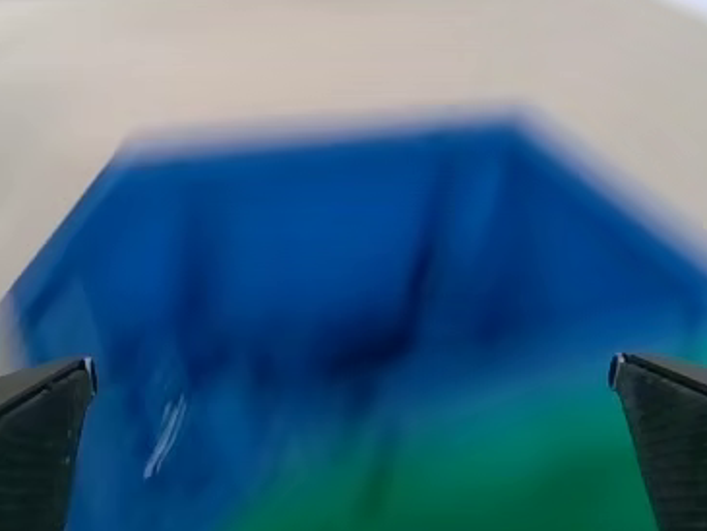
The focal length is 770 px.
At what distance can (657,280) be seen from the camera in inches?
8.45

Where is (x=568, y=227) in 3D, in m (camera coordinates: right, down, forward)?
(0.068, -0.012, 0.246)

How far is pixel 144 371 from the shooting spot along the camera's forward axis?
0.235 meters

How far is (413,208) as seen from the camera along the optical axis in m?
0.258

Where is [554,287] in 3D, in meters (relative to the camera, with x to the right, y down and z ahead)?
(0.065, 0.007, 0.253)

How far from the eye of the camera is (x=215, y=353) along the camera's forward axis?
0.823ft

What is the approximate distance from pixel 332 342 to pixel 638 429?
0.177 m

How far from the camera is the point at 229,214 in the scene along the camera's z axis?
0.762 feet

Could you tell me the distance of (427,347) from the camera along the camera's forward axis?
287 millimetres

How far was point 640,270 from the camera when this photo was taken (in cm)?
22.1

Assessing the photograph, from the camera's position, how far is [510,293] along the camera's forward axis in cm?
27.1

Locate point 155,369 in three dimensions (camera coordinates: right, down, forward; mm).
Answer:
(-63, 33, 238)

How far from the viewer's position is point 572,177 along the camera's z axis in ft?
0.802
